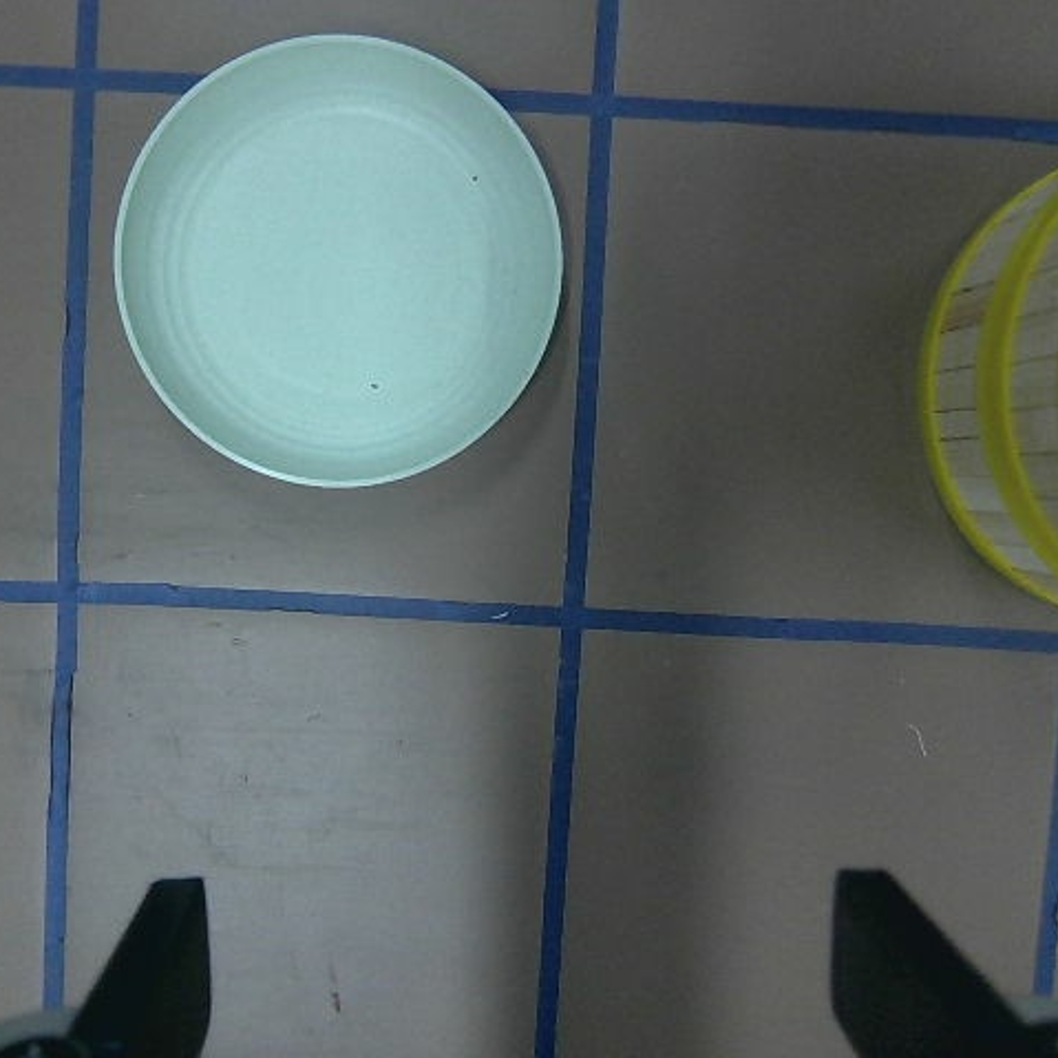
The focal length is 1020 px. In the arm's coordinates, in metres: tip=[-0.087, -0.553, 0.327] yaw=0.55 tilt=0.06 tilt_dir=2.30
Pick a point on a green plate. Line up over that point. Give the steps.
Green plate: pixel (336, 239)
Going straight down, the gripper lands at: (469, 622)
Gap right in the picture ≈ -0.060 m
Gap up in the picture ≈ 0.180 m
Picture right, in the arm's axes = (cos(yaw), sin(yaw)) = (cos(0.55), sin(0.55)) = (0.853, 0.523)
Picture up, in the arm's axes = (-sin(yaw), cos(yaw)) = (-0.523, 0.853)
Move = gap right × picture right + gap up × picture up = -0.060 × (0.853, 0.523) + 0.180 × (-0.523, 0.853) = (-0.145, 0.122) m
Target = tip + move = (-0.087, -0.553) + (-0.145, 0.122) = (-0.232, -0.431) m
Length of the move = √((-0.145)² + 0.122²) = 0.189 m
Lined up to begin with (within 0.02 m)? 0.189 ≥ 0.02, so no
